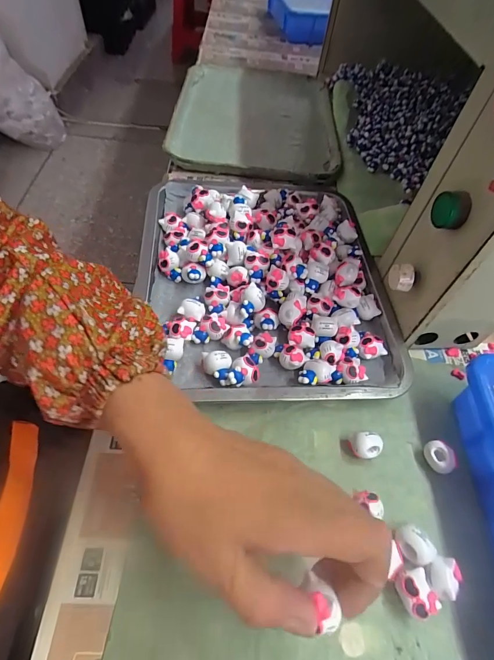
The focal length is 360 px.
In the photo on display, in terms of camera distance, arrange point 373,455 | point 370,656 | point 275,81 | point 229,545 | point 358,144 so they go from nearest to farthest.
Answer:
point 229,545, point 370,656, point 373,455, point 358,144, point 275,81

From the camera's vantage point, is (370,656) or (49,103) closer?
(370,656)

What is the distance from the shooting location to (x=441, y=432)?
1.055 ft

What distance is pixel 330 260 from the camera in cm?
38.6

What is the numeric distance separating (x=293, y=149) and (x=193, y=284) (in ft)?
1.038

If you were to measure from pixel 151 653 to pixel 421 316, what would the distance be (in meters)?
0.318

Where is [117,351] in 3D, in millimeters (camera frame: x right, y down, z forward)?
(-81, 14, 225)

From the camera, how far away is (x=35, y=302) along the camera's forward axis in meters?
0.217

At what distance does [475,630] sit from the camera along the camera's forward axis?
24.3 cm

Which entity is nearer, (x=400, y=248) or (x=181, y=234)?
(x=400, y=248)

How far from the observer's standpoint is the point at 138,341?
24.3 centimetres

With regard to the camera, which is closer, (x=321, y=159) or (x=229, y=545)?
(x=229, y=545)

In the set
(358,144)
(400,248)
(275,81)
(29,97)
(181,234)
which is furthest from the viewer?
(29,97)

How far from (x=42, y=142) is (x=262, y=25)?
134.4 centimetres

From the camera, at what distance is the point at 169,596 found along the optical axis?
0.238m

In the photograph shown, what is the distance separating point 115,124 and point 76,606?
224.3 centimetres

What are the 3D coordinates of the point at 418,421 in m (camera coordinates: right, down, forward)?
(0.155, 0.083, 0.326)

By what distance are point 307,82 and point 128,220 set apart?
1.086 meters

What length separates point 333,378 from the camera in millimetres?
327

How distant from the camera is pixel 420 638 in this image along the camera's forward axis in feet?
0.774

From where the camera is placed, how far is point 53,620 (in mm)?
228

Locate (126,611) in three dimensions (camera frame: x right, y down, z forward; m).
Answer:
(-0.077, 0.181, 0.233)
